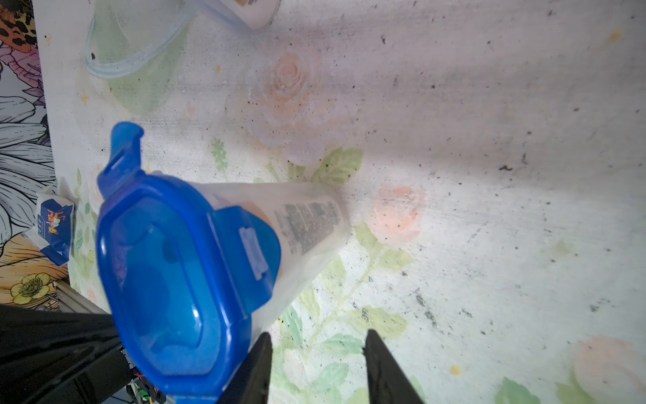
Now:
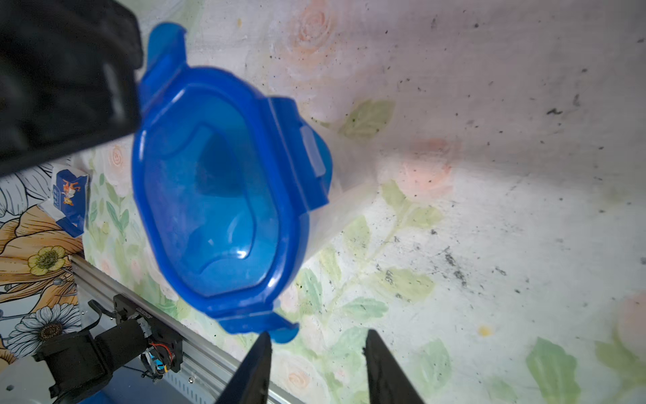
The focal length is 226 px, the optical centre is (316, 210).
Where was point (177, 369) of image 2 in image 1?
[162, 400]
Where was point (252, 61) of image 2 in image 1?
[231, 105]
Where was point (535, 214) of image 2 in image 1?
[495, 261]
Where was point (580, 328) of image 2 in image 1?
[541, 369]
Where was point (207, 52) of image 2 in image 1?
[189, 94]
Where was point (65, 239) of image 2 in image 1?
[51, 266]
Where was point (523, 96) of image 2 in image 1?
[478, 152]
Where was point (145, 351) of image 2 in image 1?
[131, 383]
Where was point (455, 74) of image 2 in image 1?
[417, 129]
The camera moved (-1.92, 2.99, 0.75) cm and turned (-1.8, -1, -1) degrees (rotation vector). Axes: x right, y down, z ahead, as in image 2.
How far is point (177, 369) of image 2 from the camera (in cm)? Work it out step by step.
Match in image 1: (162, 400)
Lens distortion: small, but non-square pixels can throw off triangulation
Estimated depth ~ 41.1 cm
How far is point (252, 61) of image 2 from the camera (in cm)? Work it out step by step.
Match in image 1: (231, 105)
Lens distortion: small, but non-square pixels can throw off triangulation
Estimated depth ~ 23.8 cm
